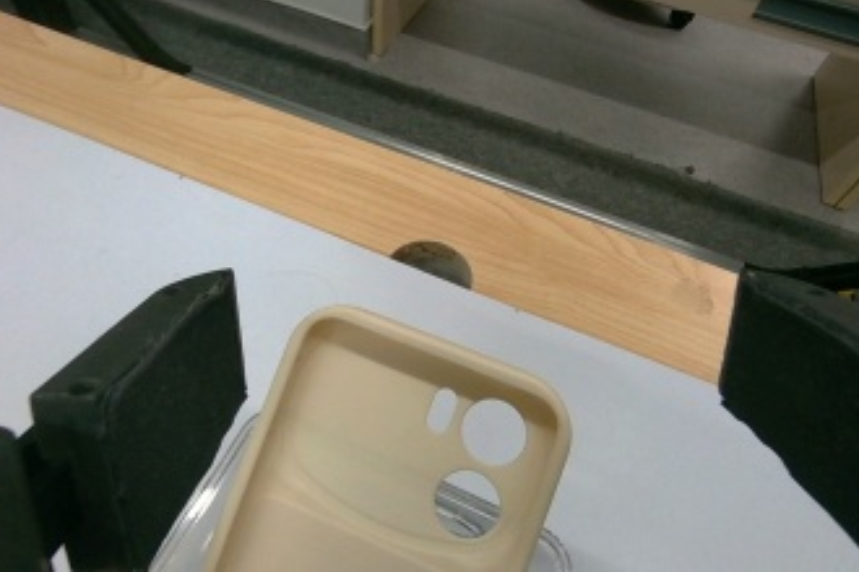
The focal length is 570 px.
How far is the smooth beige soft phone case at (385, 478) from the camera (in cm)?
15.5
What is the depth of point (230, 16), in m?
1.551
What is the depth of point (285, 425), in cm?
16.2
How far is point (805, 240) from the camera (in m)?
1.234
